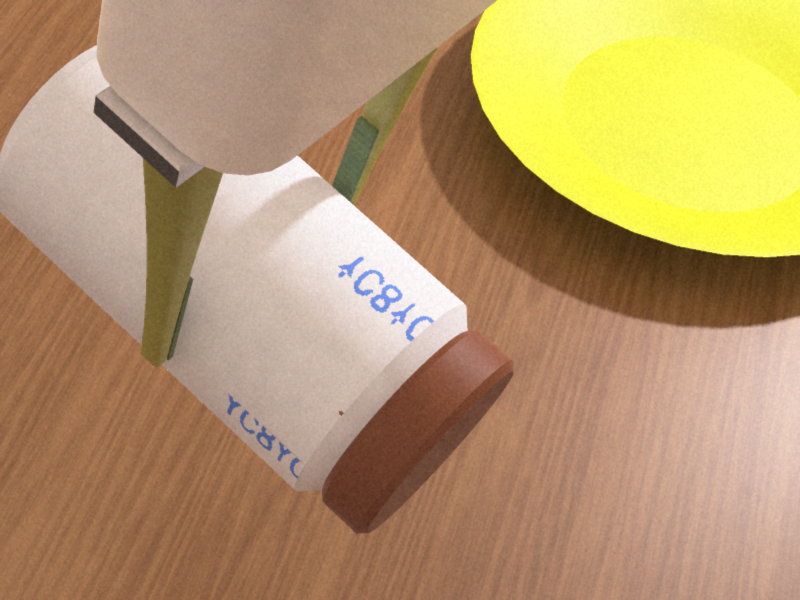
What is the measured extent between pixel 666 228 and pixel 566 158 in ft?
0.18

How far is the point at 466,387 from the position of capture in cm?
34.8

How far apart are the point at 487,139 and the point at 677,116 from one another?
82 mm

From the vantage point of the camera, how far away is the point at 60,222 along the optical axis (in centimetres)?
36.5

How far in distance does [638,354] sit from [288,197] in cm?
21.3

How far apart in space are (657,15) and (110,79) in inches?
17.18

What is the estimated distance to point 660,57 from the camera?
0.64 metres

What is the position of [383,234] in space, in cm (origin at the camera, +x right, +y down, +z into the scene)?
(-0.4, -1.6, 37.3)

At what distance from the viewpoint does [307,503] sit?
0.48 meters

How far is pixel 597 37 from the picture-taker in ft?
2.11

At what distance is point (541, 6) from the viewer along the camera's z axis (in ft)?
2.09

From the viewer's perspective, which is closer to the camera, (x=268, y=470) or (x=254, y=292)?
(x=254, y=292)

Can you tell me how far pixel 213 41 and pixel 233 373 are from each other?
134 millimetres

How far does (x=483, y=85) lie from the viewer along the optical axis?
0.59 m

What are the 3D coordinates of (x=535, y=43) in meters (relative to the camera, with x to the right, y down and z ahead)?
(0.056, -0.107, 0.627)

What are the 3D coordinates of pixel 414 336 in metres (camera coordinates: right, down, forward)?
(0.003, 0.008, 0.348)

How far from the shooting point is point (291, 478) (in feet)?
1.18

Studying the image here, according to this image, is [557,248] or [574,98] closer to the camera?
[557,248]

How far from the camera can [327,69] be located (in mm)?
245

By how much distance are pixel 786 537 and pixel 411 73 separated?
229mm

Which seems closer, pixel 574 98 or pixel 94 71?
pixel 94 71

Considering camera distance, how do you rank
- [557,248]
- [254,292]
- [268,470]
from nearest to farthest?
[254,292]
[268,470]
[557,248]

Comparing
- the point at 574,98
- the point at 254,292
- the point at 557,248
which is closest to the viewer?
the point at 254,292
